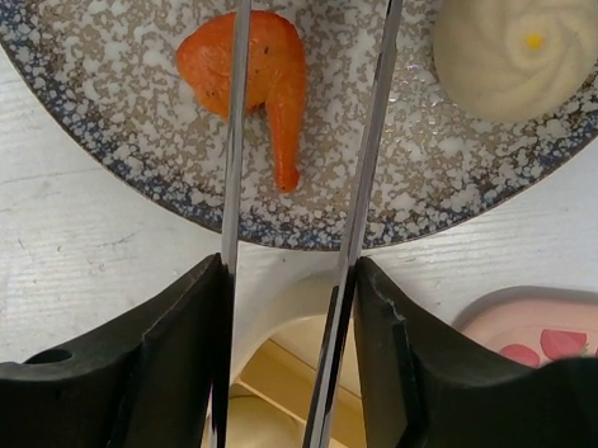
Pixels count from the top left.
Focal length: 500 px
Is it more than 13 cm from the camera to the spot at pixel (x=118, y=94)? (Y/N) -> Y
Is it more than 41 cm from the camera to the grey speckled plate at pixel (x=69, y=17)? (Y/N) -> N
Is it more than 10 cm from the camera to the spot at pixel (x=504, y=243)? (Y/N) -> Y
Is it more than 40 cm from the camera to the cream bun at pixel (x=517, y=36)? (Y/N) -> N
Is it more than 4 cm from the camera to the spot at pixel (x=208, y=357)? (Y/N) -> Y
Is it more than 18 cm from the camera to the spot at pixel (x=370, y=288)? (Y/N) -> N
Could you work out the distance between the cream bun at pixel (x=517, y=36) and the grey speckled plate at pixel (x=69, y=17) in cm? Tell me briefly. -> ~17.0 cm
